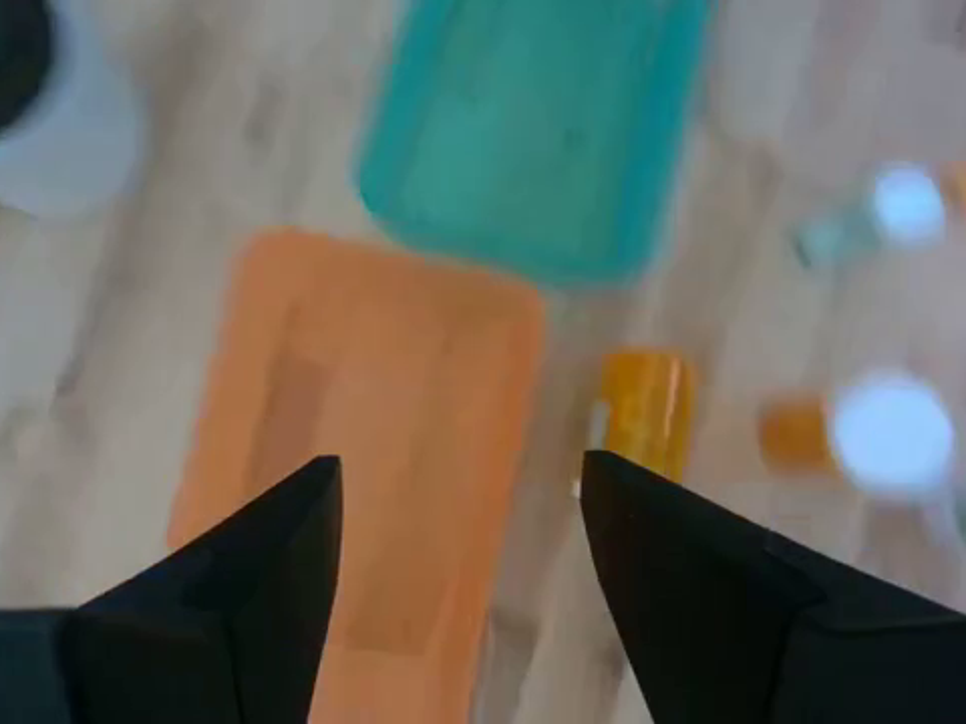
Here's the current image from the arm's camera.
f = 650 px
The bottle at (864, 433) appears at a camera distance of 10 inches.
